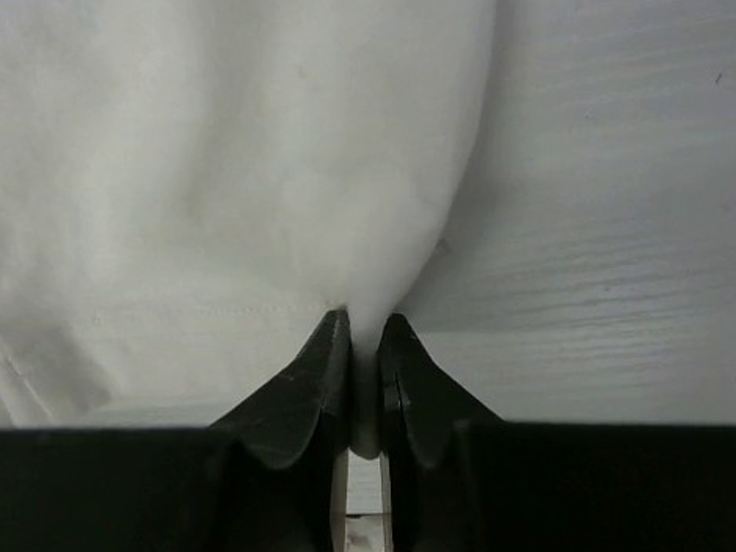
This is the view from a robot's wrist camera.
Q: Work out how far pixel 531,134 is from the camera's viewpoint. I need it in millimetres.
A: 118 millimetres
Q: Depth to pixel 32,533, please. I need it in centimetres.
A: 3.1 centimetres
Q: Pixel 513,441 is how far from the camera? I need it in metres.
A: 0.035 metres
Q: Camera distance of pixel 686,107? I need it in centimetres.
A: 11.1 centimetres
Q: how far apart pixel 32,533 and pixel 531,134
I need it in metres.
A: 0.108 metres
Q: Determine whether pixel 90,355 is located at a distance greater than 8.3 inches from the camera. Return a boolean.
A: false
